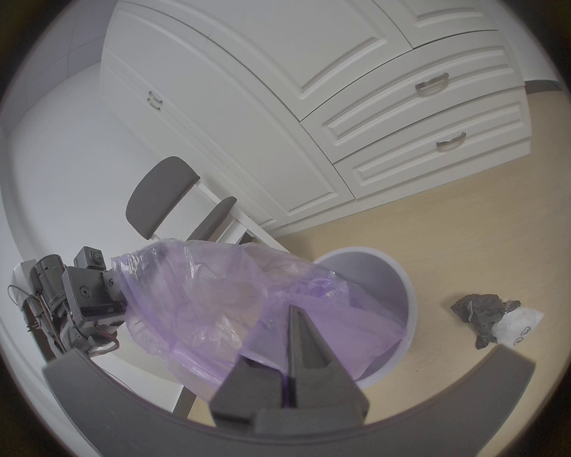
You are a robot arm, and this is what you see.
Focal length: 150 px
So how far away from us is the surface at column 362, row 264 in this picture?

The camera sees the surface at column 362, row 264 at a depth of 264 mm.

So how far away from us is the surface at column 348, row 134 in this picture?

The camera sees the surface at column 348, row 134 at a depth of 412 mm.

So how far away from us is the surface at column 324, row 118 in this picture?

The camera sees the surface at column 324, row 118 at a depth of 398 mm.

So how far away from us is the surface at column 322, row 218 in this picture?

The camera sees the surface at column 322, row 218 at a depth of 762 mm.

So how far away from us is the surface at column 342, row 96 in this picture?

The camera sees the surface at column 342, row 96 at a depth of 331 mm.

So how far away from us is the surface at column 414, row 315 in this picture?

The camera sees the surface at column 414, row 315 at a depth of 127 mm.

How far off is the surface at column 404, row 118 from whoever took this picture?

The camera is separated from the surface at column 404, row 118 by 305 mm.

